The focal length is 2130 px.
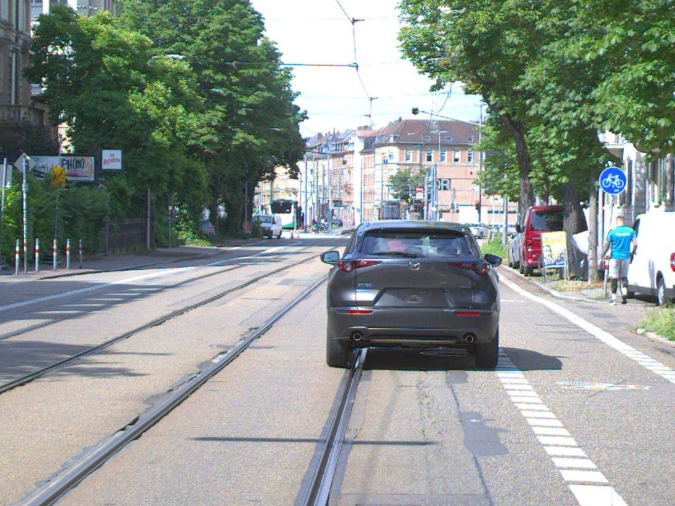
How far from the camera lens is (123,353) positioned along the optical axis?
24.0 meters

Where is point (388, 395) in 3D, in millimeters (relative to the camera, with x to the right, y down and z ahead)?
(453, 1256, 18882)

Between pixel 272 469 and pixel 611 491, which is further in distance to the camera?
pixel 272 469

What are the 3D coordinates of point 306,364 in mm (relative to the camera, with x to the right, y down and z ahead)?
(-323, 1175, 22559)

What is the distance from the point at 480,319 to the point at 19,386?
4.58m

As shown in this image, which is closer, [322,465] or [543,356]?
[322,465]

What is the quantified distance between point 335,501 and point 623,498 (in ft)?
5.44

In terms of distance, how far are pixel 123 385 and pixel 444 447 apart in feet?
17.8

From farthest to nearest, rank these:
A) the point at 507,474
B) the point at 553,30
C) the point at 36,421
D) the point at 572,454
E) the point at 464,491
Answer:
the point at 553,30 > the point at 36,421 > the point at 572,454 > the point at 507,474 > the point at 464,491

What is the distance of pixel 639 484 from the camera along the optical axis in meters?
12.8

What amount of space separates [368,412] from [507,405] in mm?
1505

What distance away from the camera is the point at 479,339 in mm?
20972

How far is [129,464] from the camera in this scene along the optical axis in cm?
1326

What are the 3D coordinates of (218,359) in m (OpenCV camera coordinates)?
(-1.30, 1.15, 23.13)

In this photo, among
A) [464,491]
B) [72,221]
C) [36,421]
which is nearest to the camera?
[464,491]

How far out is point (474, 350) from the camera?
70.1 ft

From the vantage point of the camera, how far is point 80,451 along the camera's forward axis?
549 inches

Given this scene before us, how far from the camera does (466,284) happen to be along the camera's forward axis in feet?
68.7

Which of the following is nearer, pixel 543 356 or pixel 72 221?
pixel 543 356

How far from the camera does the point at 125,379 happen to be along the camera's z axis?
790 inches

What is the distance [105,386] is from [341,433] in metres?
4.42

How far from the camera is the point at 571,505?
11.6 metres

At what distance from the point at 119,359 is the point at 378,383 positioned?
162 inches
